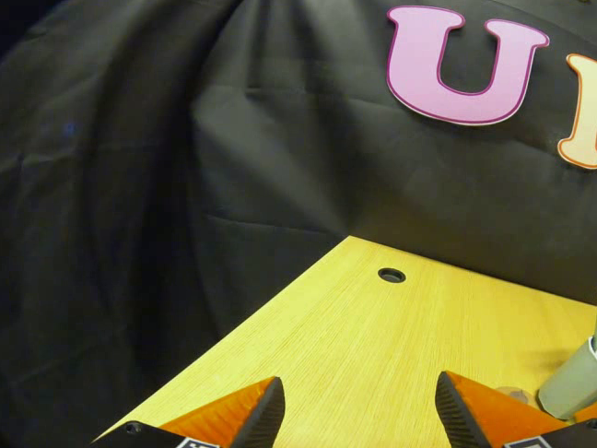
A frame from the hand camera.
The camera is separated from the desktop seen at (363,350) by 12.7 inches.
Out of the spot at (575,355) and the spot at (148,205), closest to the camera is the spot at (575,355).
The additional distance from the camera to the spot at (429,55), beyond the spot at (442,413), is 13.8 inches.
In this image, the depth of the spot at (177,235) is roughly 27.8 inches.
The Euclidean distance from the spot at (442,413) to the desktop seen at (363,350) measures 9.1 inches.
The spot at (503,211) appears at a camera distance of 19.2 inches.
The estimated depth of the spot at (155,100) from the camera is 21.0 inches.
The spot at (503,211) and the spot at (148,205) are 29.9 inches apart.
